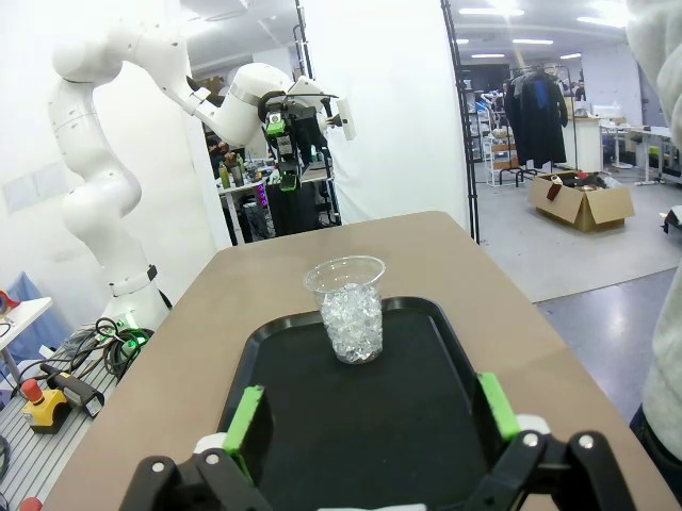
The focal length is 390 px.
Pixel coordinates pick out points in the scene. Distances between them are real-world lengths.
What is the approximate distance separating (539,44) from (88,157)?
5808 mm

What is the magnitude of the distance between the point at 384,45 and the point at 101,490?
8.151 ft

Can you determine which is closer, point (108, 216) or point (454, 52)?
point (108, 216)

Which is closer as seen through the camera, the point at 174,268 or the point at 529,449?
the point at 529,449

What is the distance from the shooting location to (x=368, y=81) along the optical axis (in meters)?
2.214

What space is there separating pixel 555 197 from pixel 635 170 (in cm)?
263.3

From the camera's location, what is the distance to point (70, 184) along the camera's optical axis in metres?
1.840

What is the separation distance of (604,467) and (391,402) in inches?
11.81

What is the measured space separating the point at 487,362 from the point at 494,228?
325.7 centimetres

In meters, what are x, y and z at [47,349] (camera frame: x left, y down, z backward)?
(1.245, 0.357, -1.345)

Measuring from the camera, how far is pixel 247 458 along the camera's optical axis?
0.338 feet

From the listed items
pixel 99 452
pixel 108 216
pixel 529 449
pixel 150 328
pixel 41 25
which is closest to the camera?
pixel 529 449

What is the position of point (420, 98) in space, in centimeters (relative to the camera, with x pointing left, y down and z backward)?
(-54.3, -105.6, -222.3)

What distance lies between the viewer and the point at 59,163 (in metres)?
1.785

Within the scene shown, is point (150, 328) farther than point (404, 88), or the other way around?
point (404, 88)

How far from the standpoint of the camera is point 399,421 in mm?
331

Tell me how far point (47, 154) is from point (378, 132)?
2.040m

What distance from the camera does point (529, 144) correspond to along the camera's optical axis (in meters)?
3.910

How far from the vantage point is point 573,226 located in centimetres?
299.3

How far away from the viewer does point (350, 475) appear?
28.5 centimetres

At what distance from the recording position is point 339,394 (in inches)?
15.11

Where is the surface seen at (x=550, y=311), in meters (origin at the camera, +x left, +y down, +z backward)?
(-1.217, 0.244, -1.939)

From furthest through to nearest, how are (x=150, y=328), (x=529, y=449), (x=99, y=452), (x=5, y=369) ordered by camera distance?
(x=5, y=369) → (x=150, y=328) → (x=99, y=452) → (x=529, y=449)
